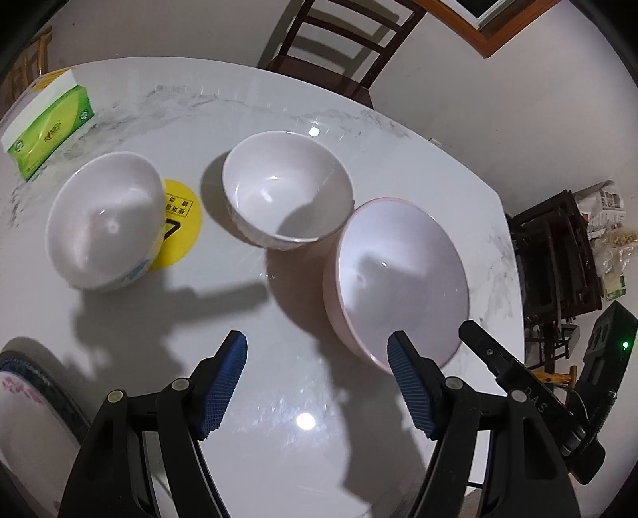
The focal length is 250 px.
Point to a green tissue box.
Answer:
(47, 131)

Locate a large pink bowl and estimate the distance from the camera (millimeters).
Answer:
(399,279), 271 millimeters

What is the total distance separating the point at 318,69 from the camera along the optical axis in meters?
0.682

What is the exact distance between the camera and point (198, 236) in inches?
8.25

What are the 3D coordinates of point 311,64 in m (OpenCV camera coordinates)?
(-0.027, -0.700, 0.677)

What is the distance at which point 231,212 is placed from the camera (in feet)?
0.593

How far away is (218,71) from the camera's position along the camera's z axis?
0.291 metres

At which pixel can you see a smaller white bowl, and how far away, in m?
(287, 195), 0.262 m

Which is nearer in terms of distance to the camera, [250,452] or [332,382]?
[250,452]

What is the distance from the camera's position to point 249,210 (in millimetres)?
238

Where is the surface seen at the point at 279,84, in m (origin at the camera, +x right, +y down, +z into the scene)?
(-0.065, -0.289, 0.327)

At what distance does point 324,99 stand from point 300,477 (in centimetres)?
51.8

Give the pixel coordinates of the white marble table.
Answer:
(302, 458)

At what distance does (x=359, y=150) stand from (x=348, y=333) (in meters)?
0.281

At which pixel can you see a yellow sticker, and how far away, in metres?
[179, 227], 0.204 metres

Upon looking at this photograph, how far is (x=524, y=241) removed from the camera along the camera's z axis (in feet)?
4.931

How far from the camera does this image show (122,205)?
17.2 centimetres

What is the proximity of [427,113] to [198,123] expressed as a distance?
42.43 inches

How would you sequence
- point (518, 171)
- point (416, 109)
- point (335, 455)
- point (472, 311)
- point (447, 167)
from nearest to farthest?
1. point (335, 455)
2. point (472, 311)
3. point (447, 167)
4. point (416, 109)
5. point (518, 171)

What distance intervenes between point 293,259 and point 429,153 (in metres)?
0.382

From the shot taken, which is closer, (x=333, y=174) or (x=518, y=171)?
(x=333, y=174)

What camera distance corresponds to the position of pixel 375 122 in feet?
1.268
